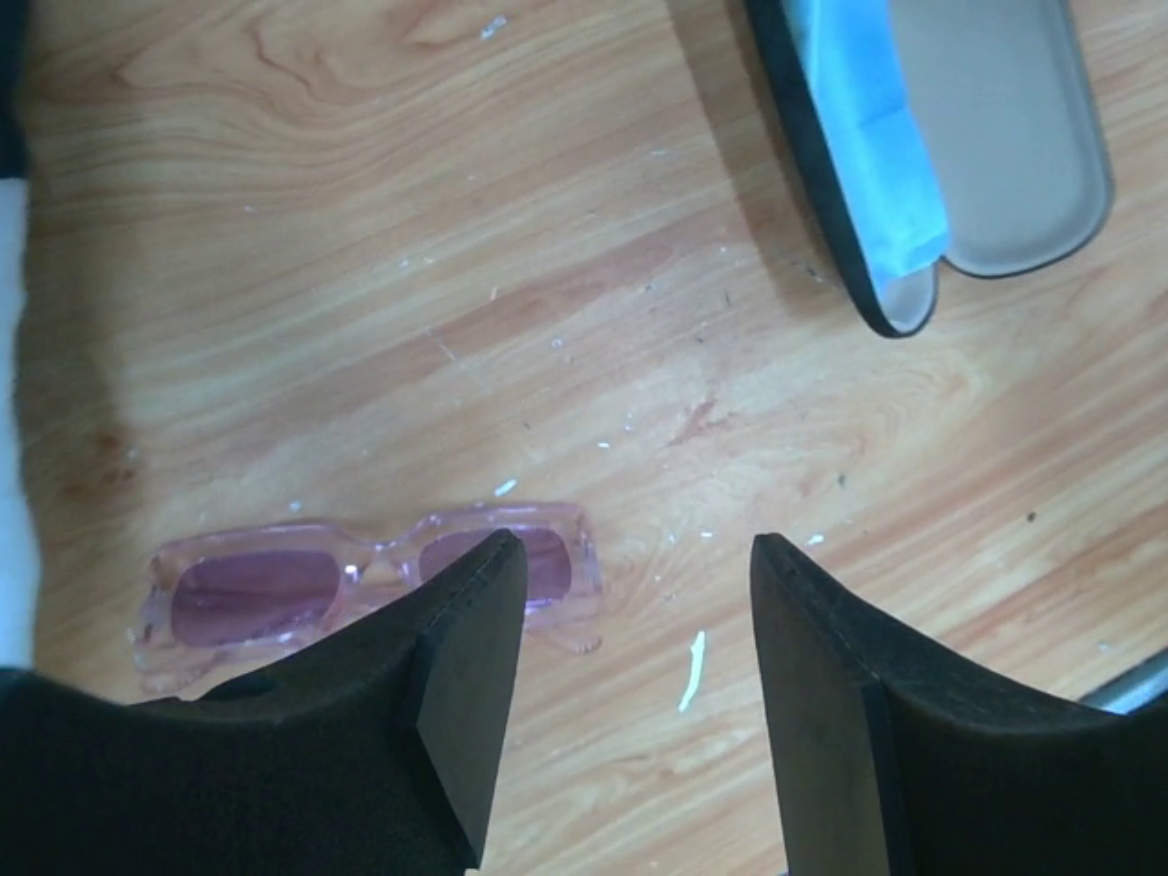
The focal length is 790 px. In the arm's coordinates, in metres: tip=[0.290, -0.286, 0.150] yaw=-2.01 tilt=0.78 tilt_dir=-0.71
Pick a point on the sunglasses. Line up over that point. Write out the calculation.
Sunglasses: pixel (369, 577)
Going straight down, the gripper lands at: (540, 449)
Gap right in the image ~ -0.057 m
Gap up in the image ~ -0.040 m
Image right, in the arm's axes = (cos(yaw), sin(yaw)) = (cos(-2.01), sin(-2.01)) = (-0.425, -0.905)
Image up, in the arm's axes = (-sin(yaw), cos(yaw)) = (0.905, -0.425)
Move = gap right * image right + gap up * image up = -0.057 * (-0.425, -0.905) + (-0.040) * (0.905, -0.425) = (-0.012, 0.069) m
Target = tip + move = (0.290, -0.286) + (-0.012, 0.069) = (0.278, -0.217) m
Distance to move = sqrt((-0.012)**2 + 0.069**2) = 0.070 m
Lined up before moving (within 0.02 m)? 0.070 >= 0.02, so no
